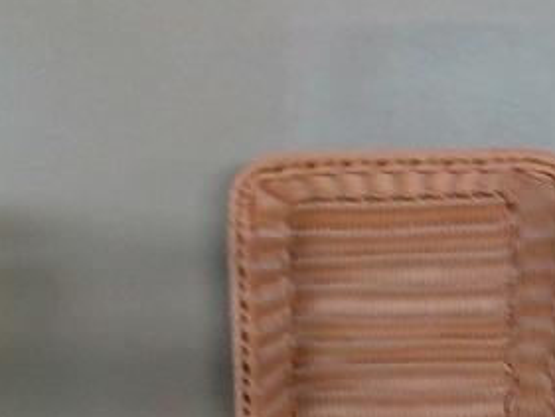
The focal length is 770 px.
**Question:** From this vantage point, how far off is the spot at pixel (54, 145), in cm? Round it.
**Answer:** Around 61 cm.

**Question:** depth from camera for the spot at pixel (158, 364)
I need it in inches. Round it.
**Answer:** It's 24 in away.

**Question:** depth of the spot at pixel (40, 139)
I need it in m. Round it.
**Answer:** It's roughly 0.61 m from the lens.

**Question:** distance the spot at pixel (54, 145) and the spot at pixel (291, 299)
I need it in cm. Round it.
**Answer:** Straight line: 21 cm.

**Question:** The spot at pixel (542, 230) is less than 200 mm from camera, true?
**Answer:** Nope.

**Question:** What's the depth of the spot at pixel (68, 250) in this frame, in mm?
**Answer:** 611 mm.

